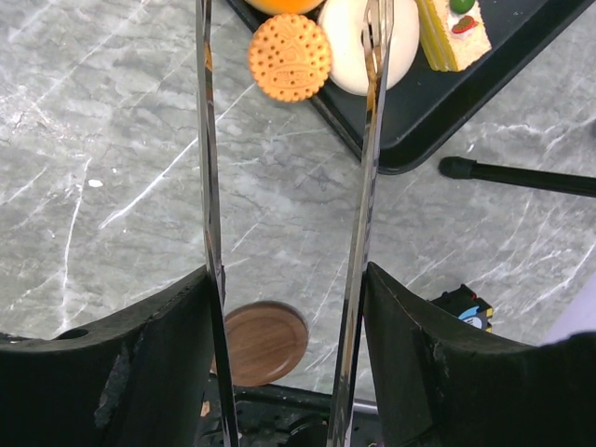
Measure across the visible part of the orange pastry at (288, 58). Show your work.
Actual span ≈ 4.7 cm
Endpoints: (249, 58), (331, 58)
Apparent span = 331 - 249 = 82 px
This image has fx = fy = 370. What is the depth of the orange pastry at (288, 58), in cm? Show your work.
Distance from the camera = focal length · actual span / apparent span = 370 · 4.7 / 82 = 21.2 cm
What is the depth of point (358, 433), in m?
0.409
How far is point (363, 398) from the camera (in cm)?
40.2
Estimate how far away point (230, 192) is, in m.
0.268
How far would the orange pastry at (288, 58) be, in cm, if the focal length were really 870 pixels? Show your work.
Distance from the camera = focal length · actual span / apparent span = 870 · 4.7 / 82 = 49.9 cm
